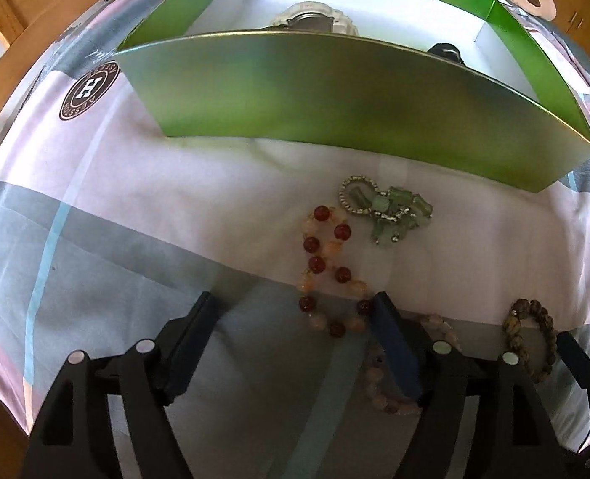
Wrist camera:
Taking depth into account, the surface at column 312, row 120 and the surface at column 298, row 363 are 0.116 m apart.
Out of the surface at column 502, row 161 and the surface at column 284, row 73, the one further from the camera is the surface at column 502, row 161.
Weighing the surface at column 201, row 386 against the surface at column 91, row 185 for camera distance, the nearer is the surface at column 201, row 386.
